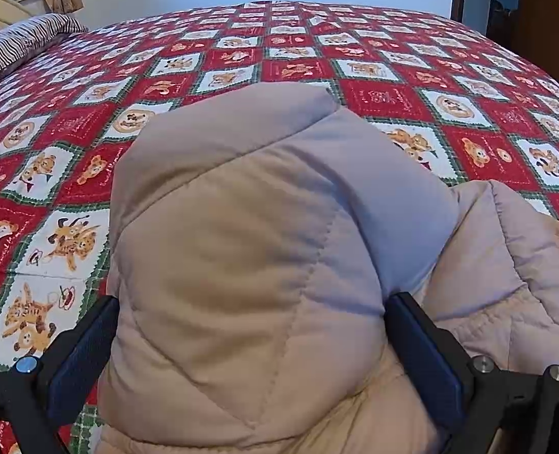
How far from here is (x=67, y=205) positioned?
22.6 centimetres

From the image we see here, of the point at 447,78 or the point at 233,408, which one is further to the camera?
the point at 447,78

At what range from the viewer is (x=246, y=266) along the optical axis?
3.25 inches

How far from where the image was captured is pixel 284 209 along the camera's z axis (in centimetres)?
8.5

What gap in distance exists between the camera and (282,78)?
361mm

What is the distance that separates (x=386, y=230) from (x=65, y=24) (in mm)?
1442

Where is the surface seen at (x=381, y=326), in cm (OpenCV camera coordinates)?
(3.4, 3.3, 9.6)

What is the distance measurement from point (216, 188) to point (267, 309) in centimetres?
3.5

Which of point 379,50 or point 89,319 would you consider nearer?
point 89,319

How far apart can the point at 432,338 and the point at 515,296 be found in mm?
47

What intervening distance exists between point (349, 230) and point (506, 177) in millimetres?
244

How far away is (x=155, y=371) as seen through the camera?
0.076 meters

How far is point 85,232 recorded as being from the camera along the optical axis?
20.5 cm

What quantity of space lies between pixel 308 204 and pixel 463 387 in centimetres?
6.4

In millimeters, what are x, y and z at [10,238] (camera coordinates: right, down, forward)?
(-223, 15, 193)

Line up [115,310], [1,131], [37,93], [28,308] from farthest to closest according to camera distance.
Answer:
[37,93], [1,131], [28,308], [115,310]

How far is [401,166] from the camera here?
100 millimetres

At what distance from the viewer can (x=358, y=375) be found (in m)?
0.083

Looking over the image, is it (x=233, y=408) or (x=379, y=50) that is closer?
(x=233, y=408)

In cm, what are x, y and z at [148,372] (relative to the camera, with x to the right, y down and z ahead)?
(-3.5, 4.1, 7.5)

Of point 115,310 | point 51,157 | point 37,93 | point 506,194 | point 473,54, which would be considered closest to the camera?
point 115,310

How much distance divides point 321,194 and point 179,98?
331mm

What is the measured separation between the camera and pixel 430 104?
12.36 inches
